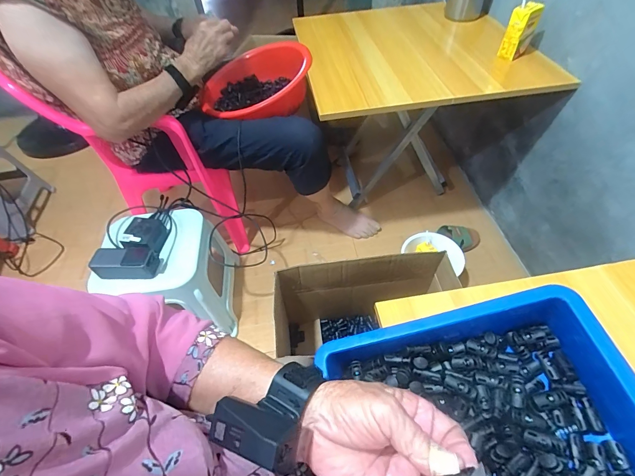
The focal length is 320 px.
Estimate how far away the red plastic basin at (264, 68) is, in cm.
93.7
